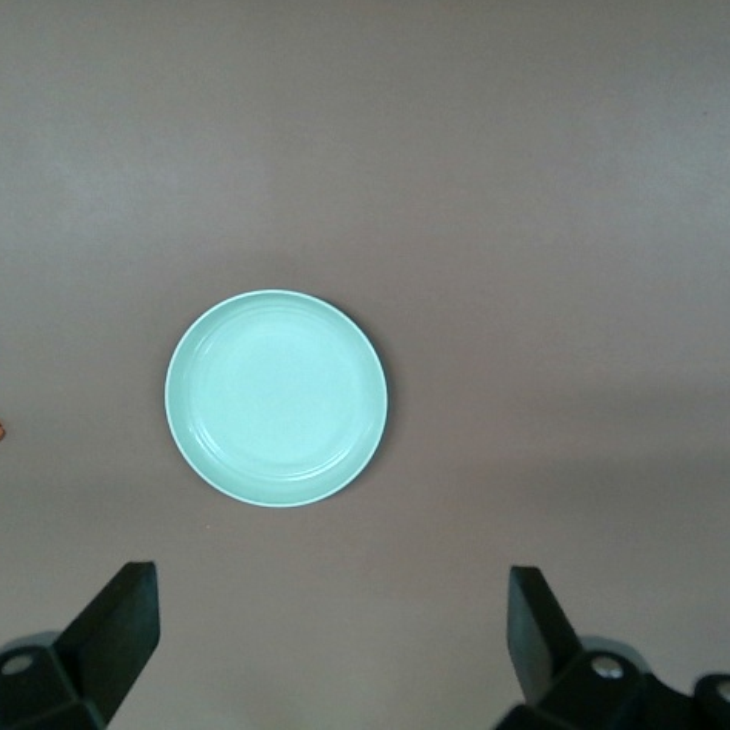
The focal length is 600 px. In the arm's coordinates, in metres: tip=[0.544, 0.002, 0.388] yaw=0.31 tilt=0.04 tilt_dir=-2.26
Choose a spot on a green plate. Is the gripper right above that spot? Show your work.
Green plate: pixel (274, 398)
Spot straight below the gripper: (375, 373)
Error right in the picture ≈ -0.093 m
Error up in the picture ≈ -0.025 m
Picture right, in the arm's axes = (cos(yaw), sin(yaw)) = (cos(0.31), sin(0.31)) = (0.952, 0.305)
Picture up, in the arm's axes = (-sin(yaw), cos(yaw)) = (-0.305, 0.952)
Move = error right × picture right + error up × picture up = -0.093 × (0.952, 0.305) + (-0.025) × (-0.305, 0.952) = (-0.081, -0.052) m
Goal = tip + move = (0.544, 0.002) + (-0.081, -0.052) = (0.463, -0.050) m
Distance to move = √((-0.081)² + (-0.052)²) = 0.096 m
Lined up (within 0.02 m)? 0.096 ≥ 0.02, so no
